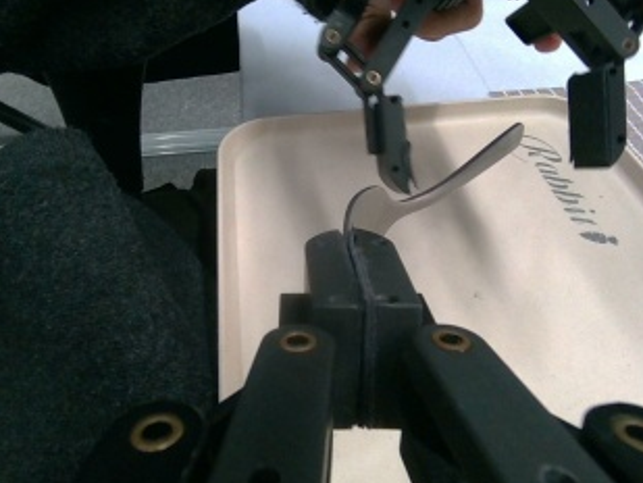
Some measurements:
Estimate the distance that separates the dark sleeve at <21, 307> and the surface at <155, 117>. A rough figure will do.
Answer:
That's roughly 1512 millimetres.
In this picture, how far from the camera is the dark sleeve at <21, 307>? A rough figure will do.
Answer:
Maybe 199 millimetres.
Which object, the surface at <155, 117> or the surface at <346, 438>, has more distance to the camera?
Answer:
Probably the surface at <155, 117>.
